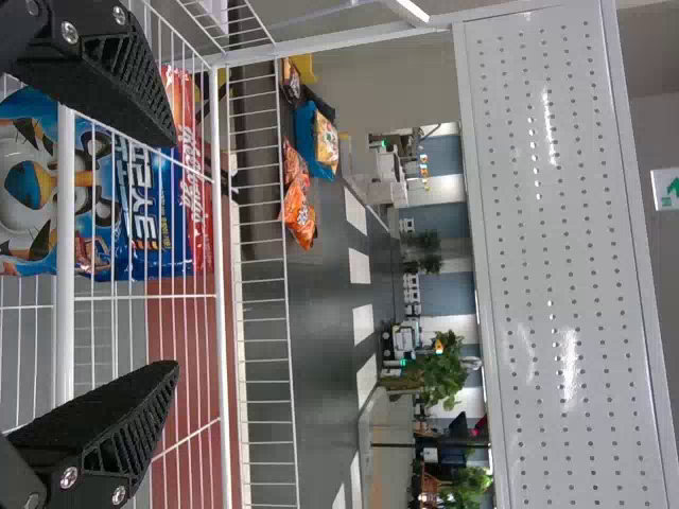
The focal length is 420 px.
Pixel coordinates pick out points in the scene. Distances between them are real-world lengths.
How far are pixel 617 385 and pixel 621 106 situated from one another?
32.2 cm

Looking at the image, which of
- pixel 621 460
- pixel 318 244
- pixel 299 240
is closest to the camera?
pixel 621 460

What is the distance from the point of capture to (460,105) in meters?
0.529

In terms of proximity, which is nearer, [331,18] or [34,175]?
[34,175]

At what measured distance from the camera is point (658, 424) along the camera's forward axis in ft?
1.502

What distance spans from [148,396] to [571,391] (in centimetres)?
48.3

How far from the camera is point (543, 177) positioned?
49.8cm

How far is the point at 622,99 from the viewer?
482mm

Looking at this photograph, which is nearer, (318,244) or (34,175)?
(34,175)

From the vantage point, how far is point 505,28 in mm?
523

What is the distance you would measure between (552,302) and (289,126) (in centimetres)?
120.2

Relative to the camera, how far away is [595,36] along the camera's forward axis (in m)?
0.496

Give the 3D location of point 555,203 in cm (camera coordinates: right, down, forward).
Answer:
(25.0, -5.8, 49.2)

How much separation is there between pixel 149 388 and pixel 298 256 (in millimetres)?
1379

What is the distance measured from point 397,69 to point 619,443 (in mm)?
1637

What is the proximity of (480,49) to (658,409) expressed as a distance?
473mm

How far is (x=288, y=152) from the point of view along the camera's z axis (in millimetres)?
1353

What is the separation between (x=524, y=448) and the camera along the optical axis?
1.570ft

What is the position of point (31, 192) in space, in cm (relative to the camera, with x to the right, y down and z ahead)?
(-35.8, -6.8, 47.3)

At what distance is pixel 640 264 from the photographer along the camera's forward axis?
467mm

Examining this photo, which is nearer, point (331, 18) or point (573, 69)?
point (573, 69)

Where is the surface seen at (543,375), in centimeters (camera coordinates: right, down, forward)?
(23.1, 14.4, 48.1)

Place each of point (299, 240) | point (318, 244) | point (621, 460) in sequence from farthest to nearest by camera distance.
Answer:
point (318, 244), point (299, 240), point (621, 460)
